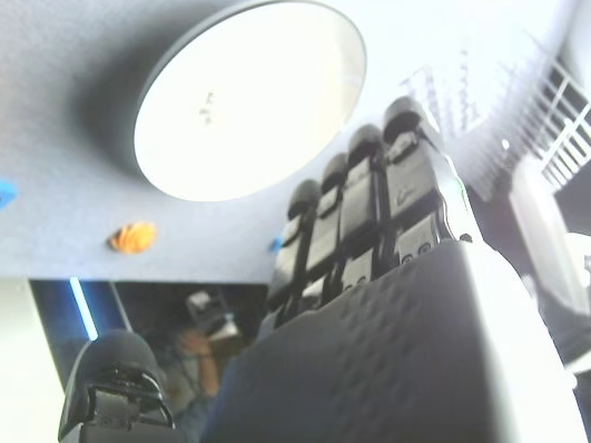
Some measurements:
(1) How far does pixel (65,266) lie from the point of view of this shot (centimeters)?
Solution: ~35.9 centimeters
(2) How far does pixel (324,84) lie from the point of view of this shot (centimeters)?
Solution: ~30.5 centimeters
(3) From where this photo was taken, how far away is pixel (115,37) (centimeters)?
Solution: ~21.2 centimeters
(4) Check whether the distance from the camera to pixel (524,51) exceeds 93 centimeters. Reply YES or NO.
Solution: NO
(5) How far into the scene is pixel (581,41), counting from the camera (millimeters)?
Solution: ~496 millimeters
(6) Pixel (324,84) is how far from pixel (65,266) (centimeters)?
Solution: ~29.7 centimeters
